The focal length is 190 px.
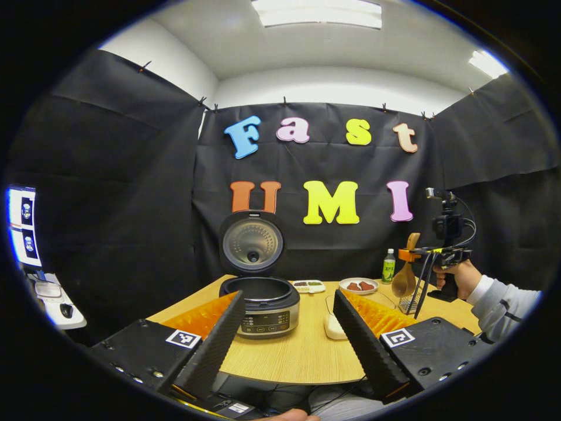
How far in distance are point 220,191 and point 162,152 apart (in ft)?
1.55

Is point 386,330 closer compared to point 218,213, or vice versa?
point 386,330

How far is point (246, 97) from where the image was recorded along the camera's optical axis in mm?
1554

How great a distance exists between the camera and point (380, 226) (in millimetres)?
990

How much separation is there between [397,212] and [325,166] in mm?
545

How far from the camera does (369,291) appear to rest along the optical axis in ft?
2.21

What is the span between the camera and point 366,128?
1.06 m

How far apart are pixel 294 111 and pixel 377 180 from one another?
2.587ft

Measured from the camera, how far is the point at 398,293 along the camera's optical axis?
42.6cm

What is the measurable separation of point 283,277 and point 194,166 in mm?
989

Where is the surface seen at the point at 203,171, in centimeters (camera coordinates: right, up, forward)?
(-51.2, 29.1, 114.2)

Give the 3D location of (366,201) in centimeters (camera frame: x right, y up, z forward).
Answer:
(51.1, 6.3, 102.6)

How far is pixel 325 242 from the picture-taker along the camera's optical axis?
1.03 metres

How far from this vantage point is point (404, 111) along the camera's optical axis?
105.2 cm

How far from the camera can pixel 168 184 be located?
94.0 centimetres

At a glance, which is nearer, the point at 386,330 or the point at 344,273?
the point at 386,330

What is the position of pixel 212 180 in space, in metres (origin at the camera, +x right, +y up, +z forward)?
(-0.443, 0.216, 1.141)

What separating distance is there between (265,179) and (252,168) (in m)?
0.12

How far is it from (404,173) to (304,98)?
3.223 feet

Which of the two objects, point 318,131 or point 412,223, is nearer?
point 412,223

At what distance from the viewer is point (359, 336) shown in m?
0.08
